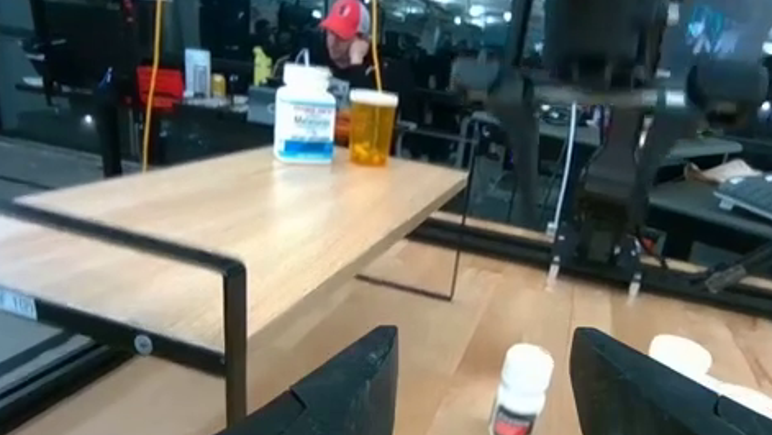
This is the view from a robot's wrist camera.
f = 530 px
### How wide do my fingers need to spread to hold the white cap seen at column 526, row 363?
Probably around 0.033 m.

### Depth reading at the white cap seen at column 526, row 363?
Looks like 0.364 m.

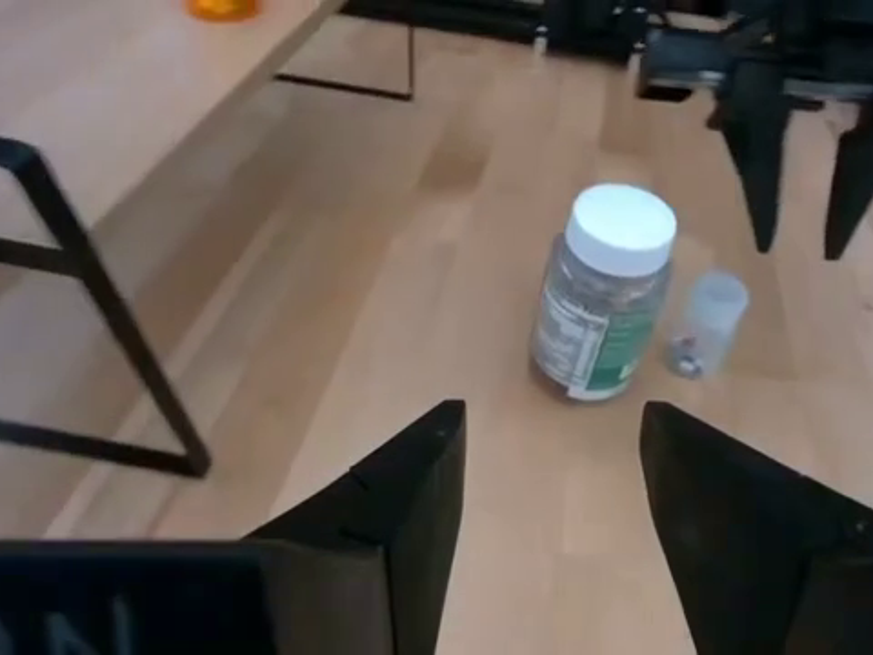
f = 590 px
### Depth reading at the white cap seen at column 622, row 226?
Looks like 0.269 m.

